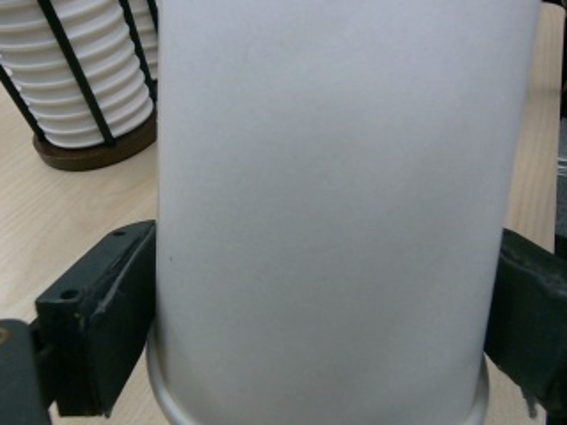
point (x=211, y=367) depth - 6.5 centimeters.
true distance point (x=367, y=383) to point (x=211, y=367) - 2.6 centimeters.
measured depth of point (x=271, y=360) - 6.1 centimeters.
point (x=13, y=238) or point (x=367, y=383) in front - Point (x=367, y=383).
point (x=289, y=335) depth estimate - 5.9 centimeters.
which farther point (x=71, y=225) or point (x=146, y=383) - Point (x=71, y=225).
